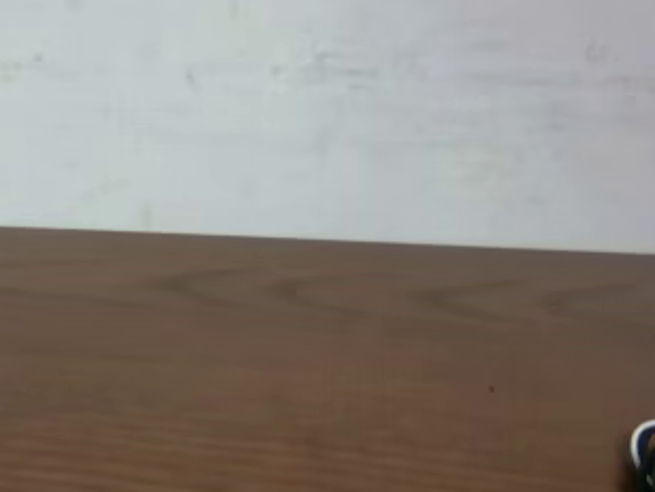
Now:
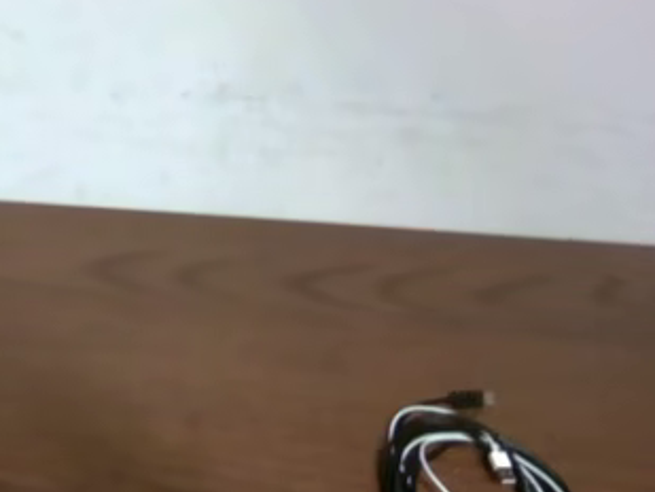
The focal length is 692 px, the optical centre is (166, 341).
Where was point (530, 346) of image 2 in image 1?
out of view
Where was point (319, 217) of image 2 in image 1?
[445, 238]
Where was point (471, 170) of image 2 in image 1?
[644, 163]
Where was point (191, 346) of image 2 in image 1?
[299, 359]
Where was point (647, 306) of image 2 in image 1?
out of view
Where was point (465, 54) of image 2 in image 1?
out of view
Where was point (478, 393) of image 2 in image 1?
out of view
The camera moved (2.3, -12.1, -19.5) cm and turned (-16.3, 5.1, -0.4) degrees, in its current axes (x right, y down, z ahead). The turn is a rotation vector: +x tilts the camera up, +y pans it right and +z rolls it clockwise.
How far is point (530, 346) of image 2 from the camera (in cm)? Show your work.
Same point in image 1: out of view, so can't triangulate
Estimated depth ≈ 67.0 cm
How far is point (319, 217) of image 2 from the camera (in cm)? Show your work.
Same point in image 1: (445, 238)
Lens distortion: small
Corrected for the turn = (445, 238) rotated by (16.3, -5.1, 0.4) degrees = (397, 31)
Disparity in y = 31 − 217 = -186 px
Pixels from centre = 31 − 341 = -310 px
Depth = (focal length × move down − pixels from centre × move ahead) ÷ disparity = (692 × (-12.1) − (-310) × (-19.5)) ÷ (-186) = (-8373.2 − 6045) ÷ (-186) = -14418.2 ÷ (-186) = 77.5 cm
